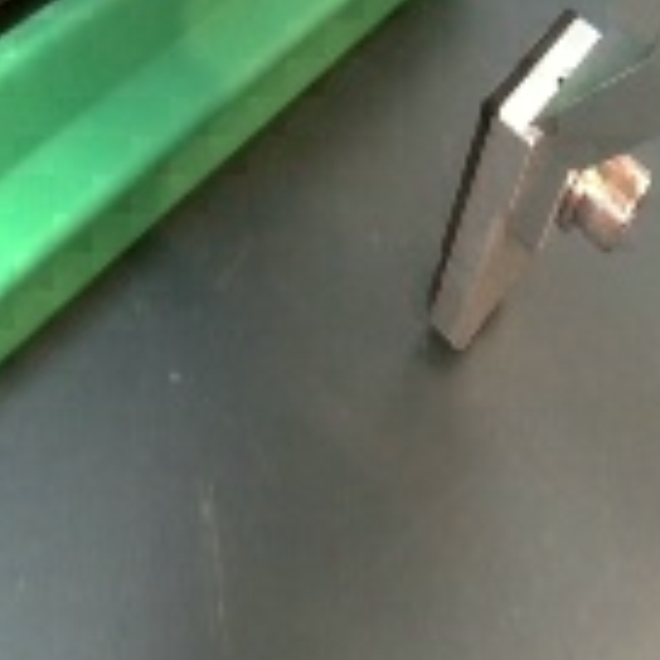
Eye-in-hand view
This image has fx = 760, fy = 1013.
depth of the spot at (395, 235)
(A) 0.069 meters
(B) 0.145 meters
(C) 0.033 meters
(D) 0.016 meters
(B) 0.145 meters
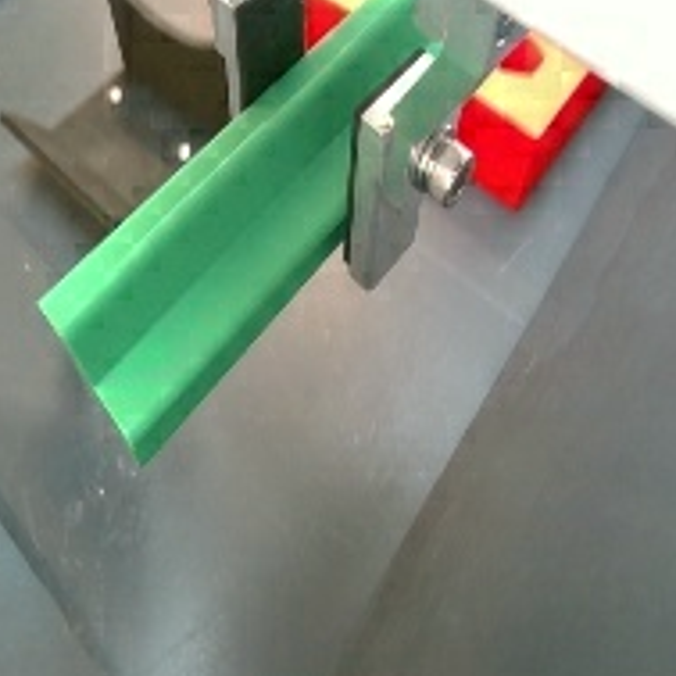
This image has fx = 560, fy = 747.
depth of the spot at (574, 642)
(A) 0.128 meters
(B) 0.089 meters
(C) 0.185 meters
(C) 0.185 meters
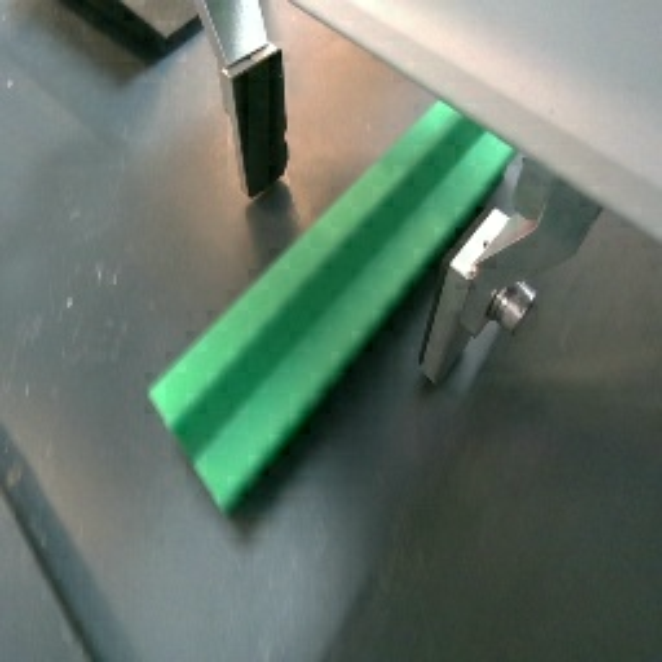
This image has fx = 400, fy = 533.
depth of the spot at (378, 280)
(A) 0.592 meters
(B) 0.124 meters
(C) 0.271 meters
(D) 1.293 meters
(B) 0.124 meters
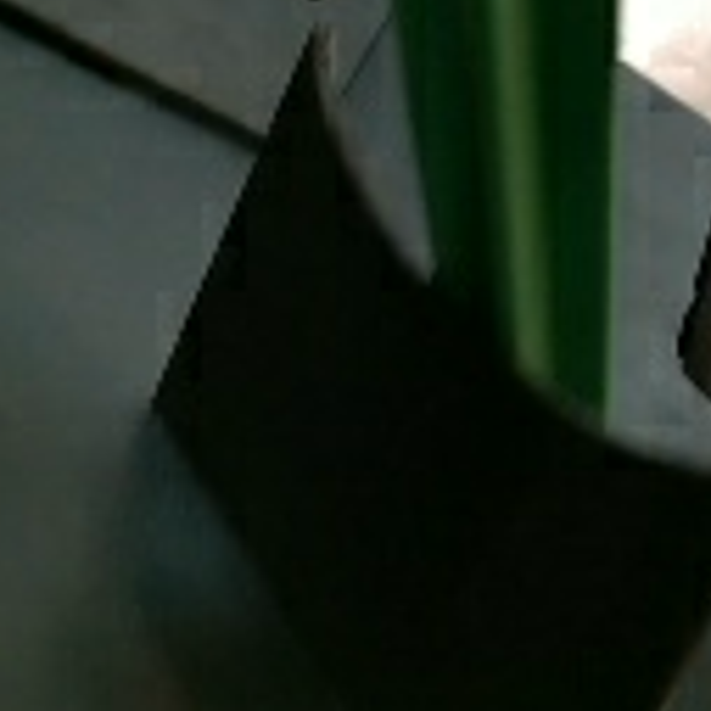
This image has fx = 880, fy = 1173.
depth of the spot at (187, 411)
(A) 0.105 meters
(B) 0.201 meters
(B) 0.201 meters
